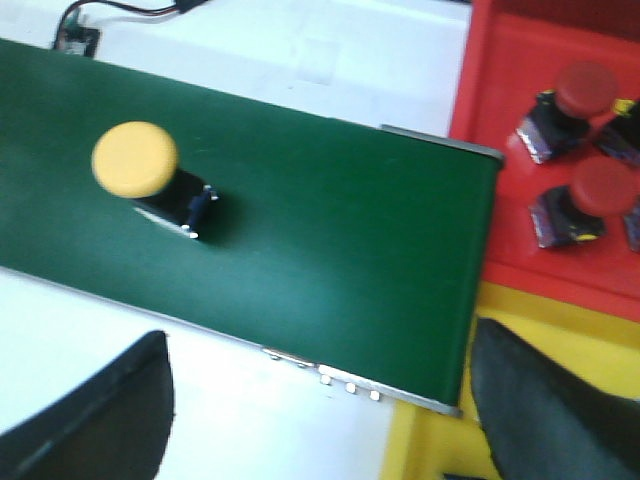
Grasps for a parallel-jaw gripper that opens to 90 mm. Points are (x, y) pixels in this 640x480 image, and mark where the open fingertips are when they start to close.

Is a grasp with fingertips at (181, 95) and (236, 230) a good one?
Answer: No

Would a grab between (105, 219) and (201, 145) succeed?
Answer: Yes

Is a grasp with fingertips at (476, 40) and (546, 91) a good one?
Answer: No

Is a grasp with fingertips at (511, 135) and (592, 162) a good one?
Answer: No

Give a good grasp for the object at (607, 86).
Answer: [[531, 84], [605, 139]]

